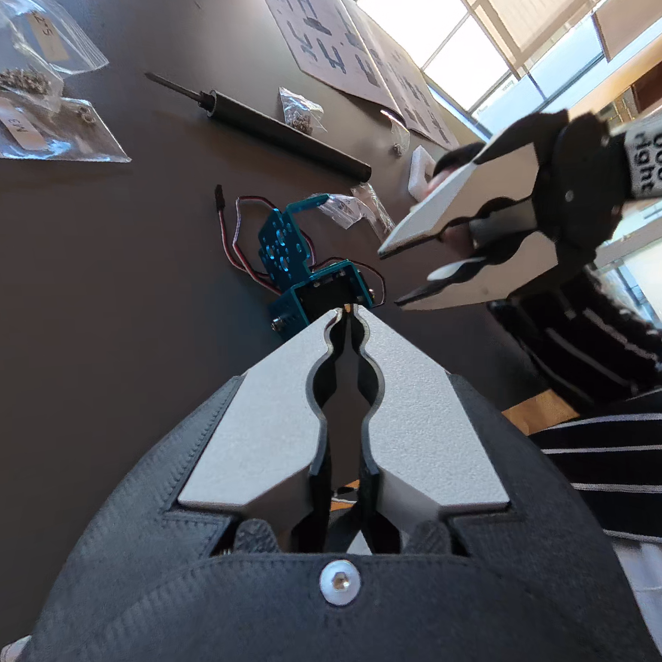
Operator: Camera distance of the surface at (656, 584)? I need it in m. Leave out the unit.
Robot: 0.158
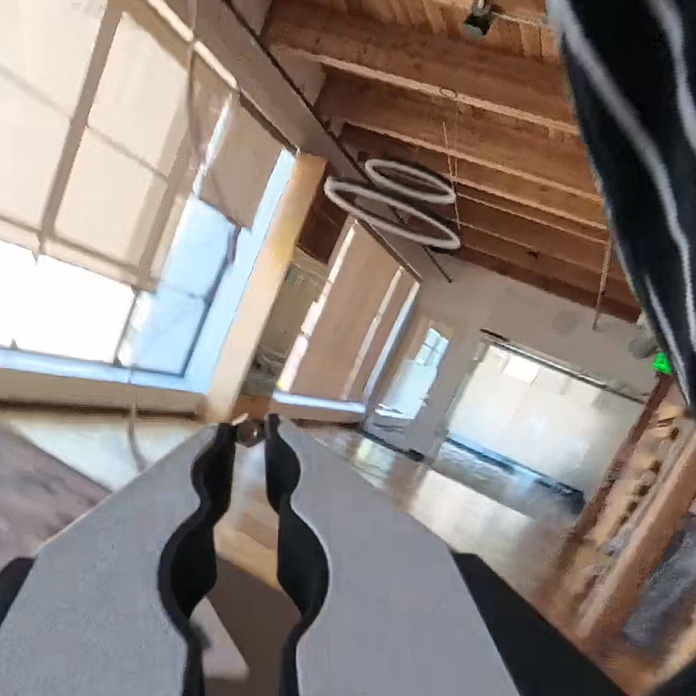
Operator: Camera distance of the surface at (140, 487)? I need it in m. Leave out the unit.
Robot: 0.104
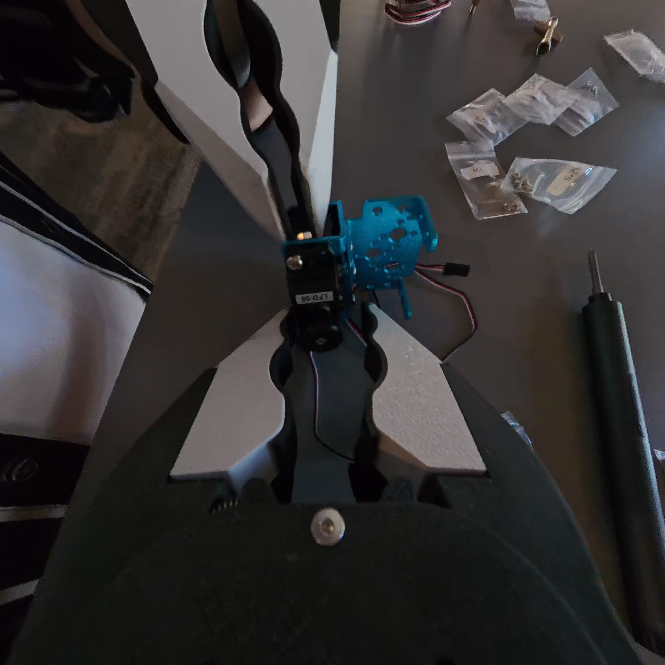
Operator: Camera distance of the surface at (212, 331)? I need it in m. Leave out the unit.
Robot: 0.152
